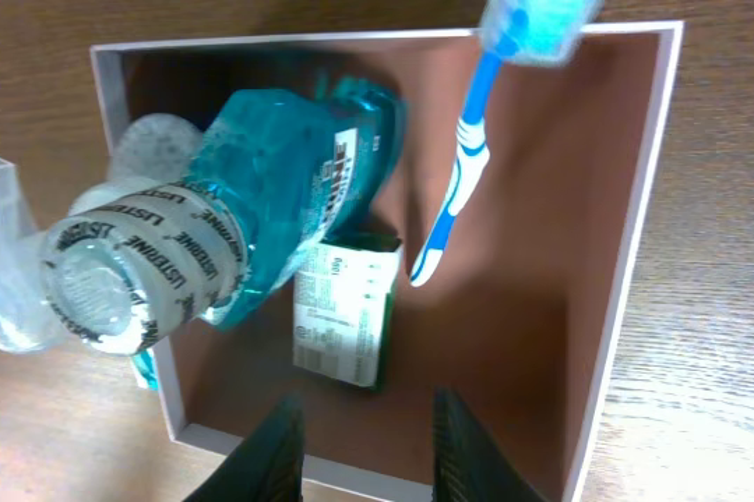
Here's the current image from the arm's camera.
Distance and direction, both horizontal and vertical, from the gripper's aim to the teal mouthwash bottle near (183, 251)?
3.6 centimeters to the left / 3.1 centimeters up.
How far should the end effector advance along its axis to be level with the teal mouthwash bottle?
1.4 centimeters.
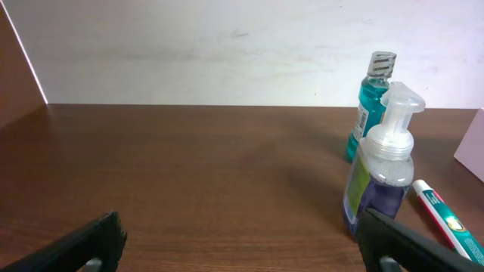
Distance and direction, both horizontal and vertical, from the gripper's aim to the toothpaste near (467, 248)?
24.1 centimeters to the right / 15.0 centimeters down.
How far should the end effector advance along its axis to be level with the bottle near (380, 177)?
12.1 centimeters.
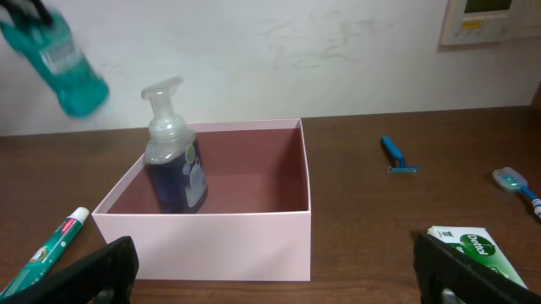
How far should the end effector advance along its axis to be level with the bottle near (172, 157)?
21.1 centimeters.
